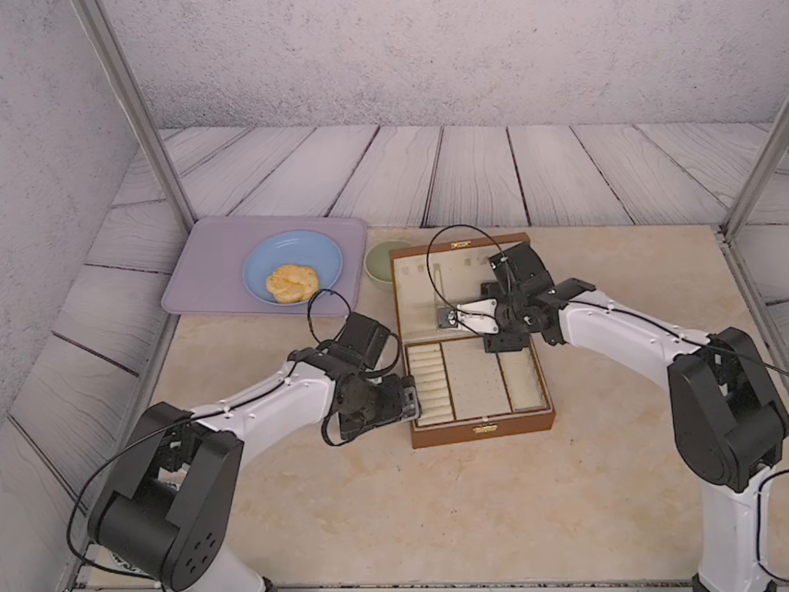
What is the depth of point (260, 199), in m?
1.213
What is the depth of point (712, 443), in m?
0.519
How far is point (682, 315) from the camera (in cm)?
109.3
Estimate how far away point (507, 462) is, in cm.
90.3
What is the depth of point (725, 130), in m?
1.085
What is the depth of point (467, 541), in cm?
82.7
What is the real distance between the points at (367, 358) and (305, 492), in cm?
27.7
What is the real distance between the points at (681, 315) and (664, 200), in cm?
26.8
